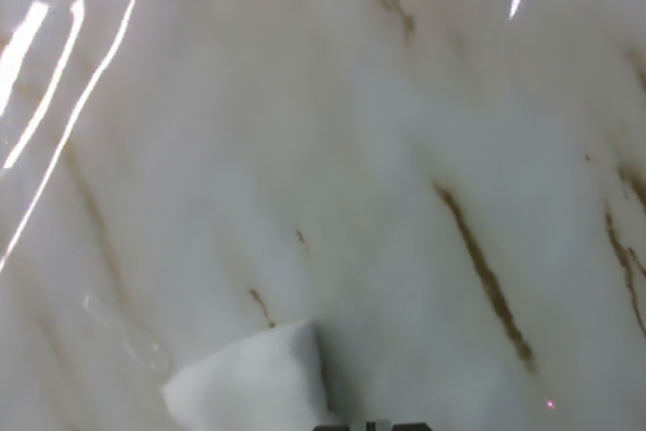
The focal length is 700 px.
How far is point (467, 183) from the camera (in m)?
0.305
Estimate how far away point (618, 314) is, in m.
0.297
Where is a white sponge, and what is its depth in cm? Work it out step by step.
Location: (246, 397)
Endpoints: (181, 425), (320, 369)
Span in pixels = sqrt((320 - 181)**2 + (425 - 369)**2) = 150 px
Physical span ~ 6.3 cm
Depth = focal length * physical span / span in pixels = 700 * 6.3 / 150 = 29.4 cm
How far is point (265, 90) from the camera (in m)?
0.315
